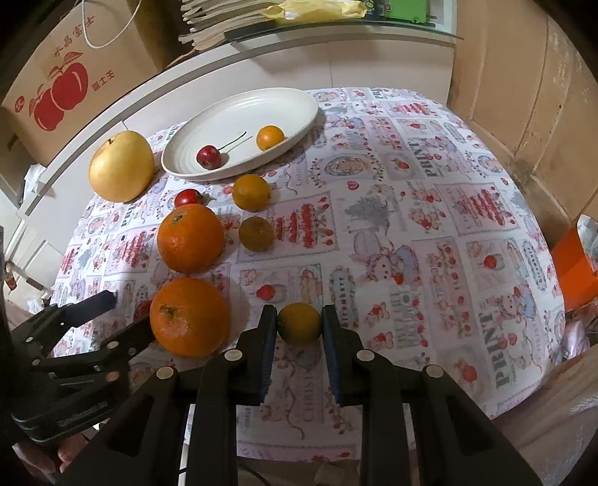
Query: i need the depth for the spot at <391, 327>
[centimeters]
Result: 12.2 centimeters
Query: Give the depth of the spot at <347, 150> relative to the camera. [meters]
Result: 0.201 meters
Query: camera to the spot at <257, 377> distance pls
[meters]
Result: 0.071 meters
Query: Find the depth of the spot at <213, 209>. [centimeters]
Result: 19.5 centimeters
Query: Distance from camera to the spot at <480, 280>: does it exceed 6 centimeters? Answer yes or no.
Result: yes
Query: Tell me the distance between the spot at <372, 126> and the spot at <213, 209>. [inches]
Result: 7.4 inches
